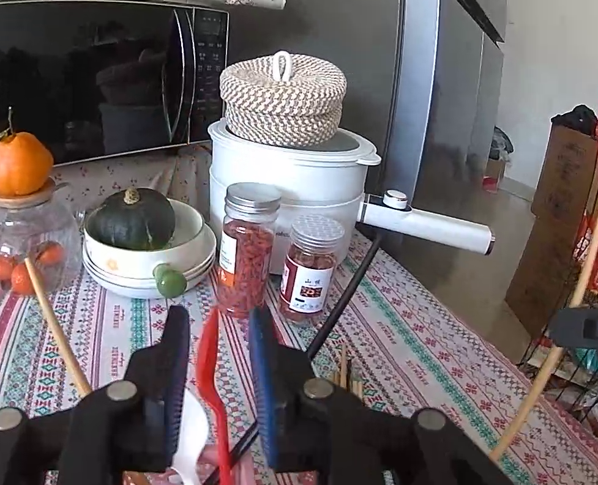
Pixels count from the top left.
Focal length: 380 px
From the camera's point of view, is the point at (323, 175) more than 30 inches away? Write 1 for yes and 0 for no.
0

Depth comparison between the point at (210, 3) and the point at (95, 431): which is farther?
the point at (210, 3)

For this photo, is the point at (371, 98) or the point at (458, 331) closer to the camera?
the point at (458, 331)

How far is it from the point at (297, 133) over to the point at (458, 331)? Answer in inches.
about 12.9 inches

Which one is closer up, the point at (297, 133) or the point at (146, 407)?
the point at (146, 407)

